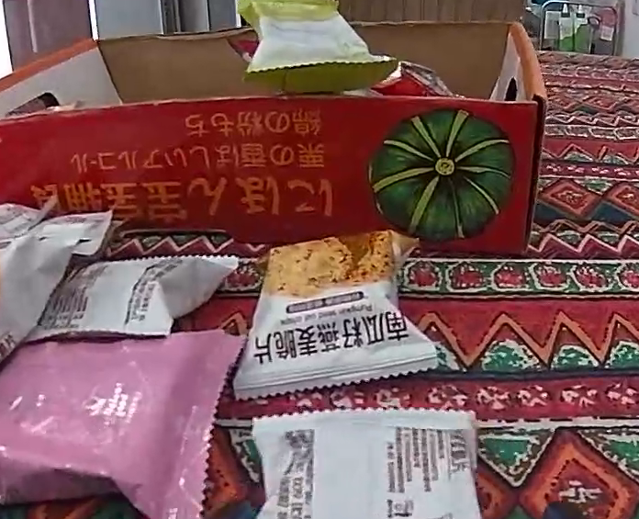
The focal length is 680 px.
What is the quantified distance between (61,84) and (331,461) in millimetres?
411

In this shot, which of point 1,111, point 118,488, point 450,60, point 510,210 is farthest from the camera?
point 450,60

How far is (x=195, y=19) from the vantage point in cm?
377.1

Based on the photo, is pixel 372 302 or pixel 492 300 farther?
pixel 492 300

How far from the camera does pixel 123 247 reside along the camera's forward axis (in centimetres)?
32.0

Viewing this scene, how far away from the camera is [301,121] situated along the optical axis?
27.4 cm

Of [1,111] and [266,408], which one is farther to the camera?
[1,111]

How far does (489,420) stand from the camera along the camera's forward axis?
0.19 m

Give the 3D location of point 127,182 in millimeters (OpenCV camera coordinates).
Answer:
(-88, -37, 305)

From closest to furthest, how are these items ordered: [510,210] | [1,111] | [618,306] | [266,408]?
[266,408] < [618,306] < [510,210] < [1,111]

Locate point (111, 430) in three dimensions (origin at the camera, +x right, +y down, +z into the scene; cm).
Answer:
(-5.7, 4.4, 17.4)

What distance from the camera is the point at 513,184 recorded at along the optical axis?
0.27 meters

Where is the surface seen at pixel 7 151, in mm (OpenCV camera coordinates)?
(-153, -57, 309)

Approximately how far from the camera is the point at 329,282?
0.22 metres

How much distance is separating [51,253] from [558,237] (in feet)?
0.71

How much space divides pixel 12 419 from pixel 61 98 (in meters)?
0.34

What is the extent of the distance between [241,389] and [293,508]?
0.07 meters

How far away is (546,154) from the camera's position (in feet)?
1.31

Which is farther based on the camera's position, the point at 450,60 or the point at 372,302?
the point at 450,60

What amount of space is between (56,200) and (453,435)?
0.24m

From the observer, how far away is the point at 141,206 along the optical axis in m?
0.31

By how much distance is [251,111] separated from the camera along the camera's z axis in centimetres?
27.6

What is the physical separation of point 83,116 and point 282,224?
0.341 feet
